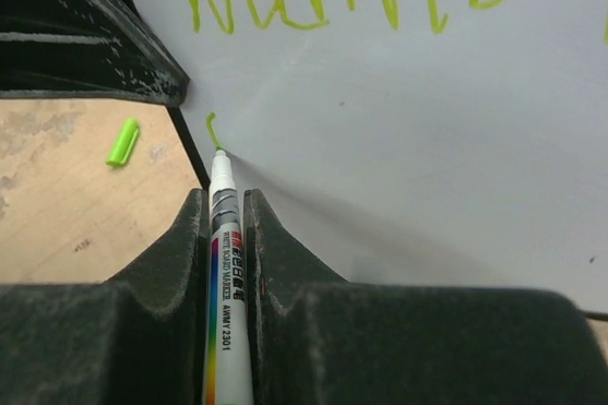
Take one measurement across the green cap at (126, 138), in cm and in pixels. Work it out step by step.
Real size ≈ 4.2 cm
Opposite edges: (114, 166), (135, 120)
Apparent size = sqrt((135 - 114)^2 + (166 - 120)^2) = 51 px
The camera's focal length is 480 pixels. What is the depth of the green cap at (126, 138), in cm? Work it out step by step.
Depth = focal length * real size / apparent size = 480 * 4.2 / 51 = 39.5 cm
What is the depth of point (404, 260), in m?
0.21
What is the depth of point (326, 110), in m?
0.17
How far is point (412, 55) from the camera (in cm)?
14.8
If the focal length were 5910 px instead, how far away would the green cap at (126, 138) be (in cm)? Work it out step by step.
Depth = focal length * real size / apparent size = 5910 * 4.2 / 51 = 486.7 cm
